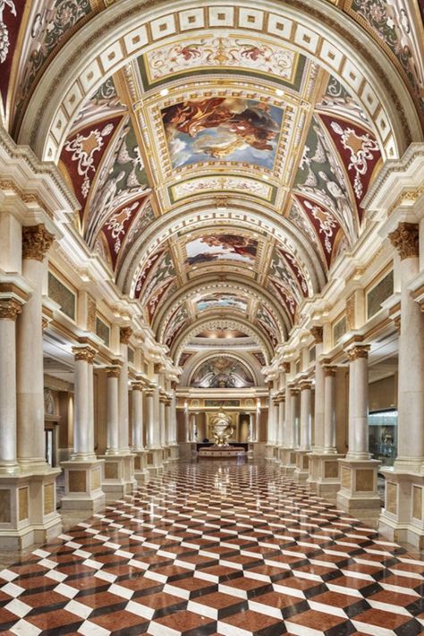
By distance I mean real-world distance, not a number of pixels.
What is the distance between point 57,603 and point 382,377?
17901 mm

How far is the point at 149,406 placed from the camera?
24.8 m

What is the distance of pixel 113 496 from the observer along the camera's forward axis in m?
15.9

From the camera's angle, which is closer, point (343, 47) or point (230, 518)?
point (343, 47)

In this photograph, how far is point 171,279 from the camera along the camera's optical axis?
26.1m

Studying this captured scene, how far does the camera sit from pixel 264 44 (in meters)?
11.3

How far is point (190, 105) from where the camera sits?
13.5m

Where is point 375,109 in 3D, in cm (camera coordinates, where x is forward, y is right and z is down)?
(1013, 292, -373)

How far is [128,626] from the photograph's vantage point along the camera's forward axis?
17.6ft

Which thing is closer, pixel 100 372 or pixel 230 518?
pixel 230 518

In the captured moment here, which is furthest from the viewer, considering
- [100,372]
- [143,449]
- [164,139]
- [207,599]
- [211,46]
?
[143,449]

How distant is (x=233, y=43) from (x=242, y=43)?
187 mm

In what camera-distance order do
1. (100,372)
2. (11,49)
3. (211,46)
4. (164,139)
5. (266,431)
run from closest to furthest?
(11,49), (211,46), (164,139), (100,372), (266,431)

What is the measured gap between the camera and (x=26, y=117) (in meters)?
9.45

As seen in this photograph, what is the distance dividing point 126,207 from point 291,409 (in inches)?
537

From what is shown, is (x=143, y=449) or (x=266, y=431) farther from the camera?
(x=266, y=431)

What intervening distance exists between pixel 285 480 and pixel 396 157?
1420 cm

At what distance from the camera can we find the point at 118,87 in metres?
11.7

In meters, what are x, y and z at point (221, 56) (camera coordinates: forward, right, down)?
(12.02, 0.20, -5.55)

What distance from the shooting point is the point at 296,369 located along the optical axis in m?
24.8

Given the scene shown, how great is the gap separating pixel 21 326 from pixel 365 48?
7.42 metres

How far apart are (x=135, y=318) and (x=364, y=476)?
987 cm

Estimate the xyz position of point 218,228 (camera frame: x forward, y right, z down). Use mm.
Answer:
(22156, 262, -3500)
